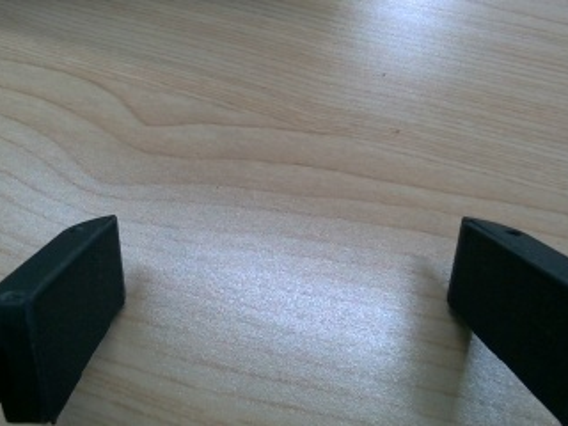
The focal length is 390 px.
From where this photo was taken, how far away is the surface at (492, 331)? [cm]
That's 7.9 centimeters.

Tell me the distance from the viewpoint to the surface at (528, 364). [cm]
Around 7.0 centimeters.

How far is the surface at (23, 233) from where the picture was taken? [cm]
The surface at (23, 233) sits about 10.3 centimeters away.

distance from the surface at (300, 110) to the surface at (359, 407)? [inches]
I get 3.6 inches.

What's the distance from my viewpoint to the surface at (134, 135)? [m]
Roughly 0.122 meters from the viewpoint.

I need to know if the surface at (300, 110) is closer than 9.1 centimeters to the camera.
No

